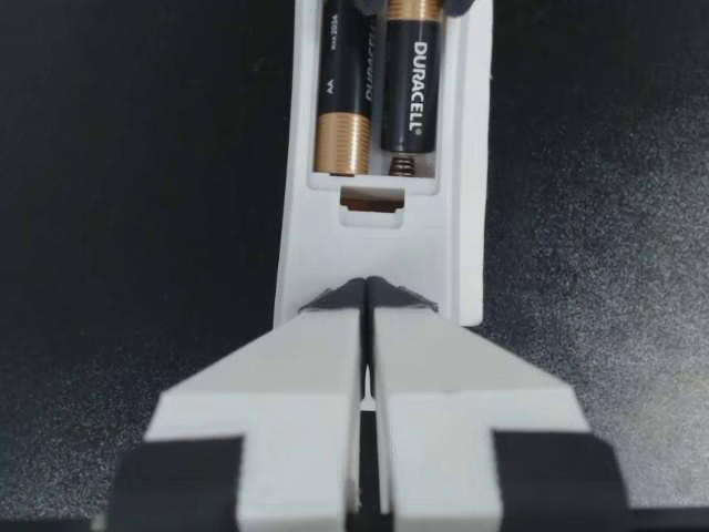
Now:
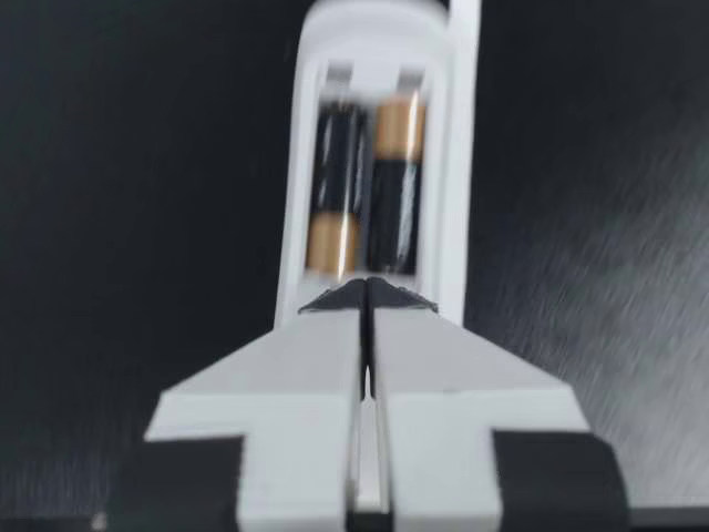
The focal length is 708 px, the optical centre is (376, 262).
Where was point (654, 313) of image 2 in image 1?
[690, 222]
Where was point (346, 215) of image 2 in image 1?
[356, 117]
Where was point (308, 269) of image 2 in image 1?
[316, 174]
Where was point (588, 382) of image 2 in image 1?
[619, 297]
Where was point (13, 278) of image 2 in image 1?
[0, 190]
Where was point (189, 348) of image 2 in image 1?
[190, 262]
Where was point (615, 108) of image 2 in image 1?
out of view
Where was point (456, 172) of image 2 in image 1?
[477, 68]
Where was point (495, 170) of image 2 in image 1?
[519, 68]
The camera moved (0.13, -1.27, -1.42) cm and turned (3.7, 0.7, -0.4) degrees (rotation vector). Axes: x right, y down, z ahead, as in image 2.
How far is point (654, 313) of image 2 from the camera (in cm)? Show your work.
Match in image 1: (690, 222)
Lens distortion: small
Corrected for the turn = (690, 222) rotated by (-3.7, -0.7, 0.4) degrees = (679, 270)
Shift in y = 270 - 313 = -43 px
Pixels from centre = 270 - 262 = 8 px
Depth = (focal length * move down - pixels from centre * move ahead) / shift = (708 * (-1.27) - 8 * (-1.42)) / (-43) = (-899.16 - (-11.36)) / (-43) = -887.8 / (-43) = 20.6 cm
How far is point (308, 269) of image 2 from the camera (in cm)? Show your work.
Match in image 1: (316, 174)
Lens distortion: small
Corrected for the turn = (316, 174) rotated by (-3.7, -0.7, 0.4) degrees = (308, 220)
Shift in y = 220 - 269 = -49 px
Pixels from centre = 220 - 262 = -42 px
Depth = (focal length * move down - pixels from centre * move ahead) / shift = (708 * (-1.27) - (-42) * (-1.42)) / (-49) = (-899.16 - 59.64) / (-49) = -958.8 / (-49) = 19.6 cm
